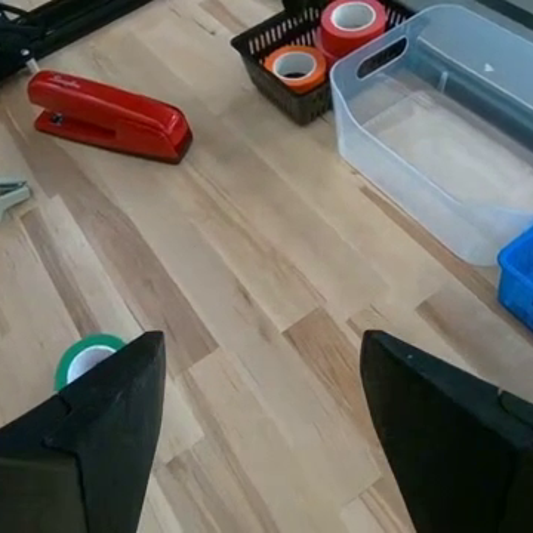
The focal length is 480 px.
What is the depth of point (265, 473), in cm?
32.2
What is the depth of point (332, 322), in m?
0.37
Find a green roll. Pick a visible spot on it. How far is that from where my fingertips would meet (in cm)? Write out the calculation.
Where the fingertips would meet: pixel (271, 348), depth ≈ 10.9 cm
Green roll: pixel (95, 347), depth ≈ 35.9 cm
Forward = object depth - fingertip depth = 35.9 - 10.9 = 25.0 cm
Right of the fingertips ≈ -10.8 cm
Down from the fingertips ≈ 4.2 cm
Straight-line distance = √(forward² + right² + down²) = √(25.0² + (-10.8)² + 4.2²) = 27.6 cm
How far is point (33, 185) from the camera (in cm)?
49.0
